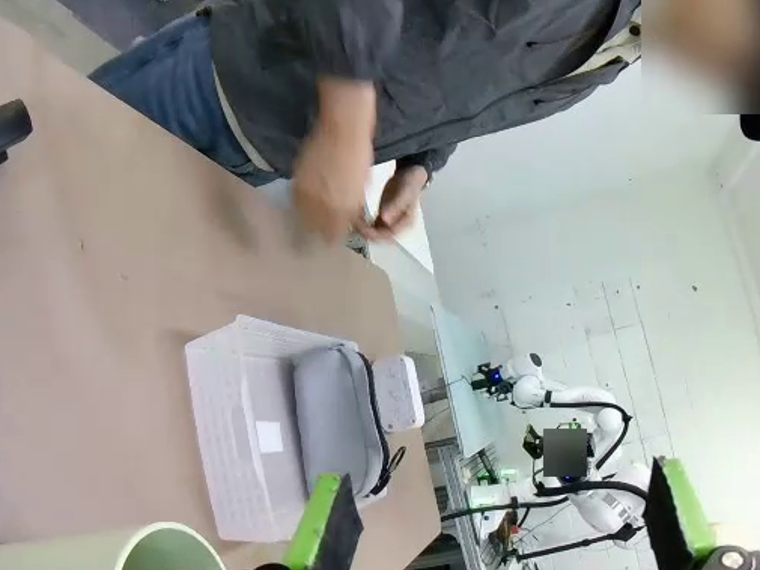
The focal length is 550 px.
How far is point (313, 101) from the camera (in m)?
0.641
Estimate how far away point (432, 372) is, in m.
2.266
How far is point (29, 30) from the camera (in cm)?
111.0
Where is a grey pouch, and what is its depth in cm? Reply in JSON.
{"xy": [337, 418], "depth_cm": 61.8}
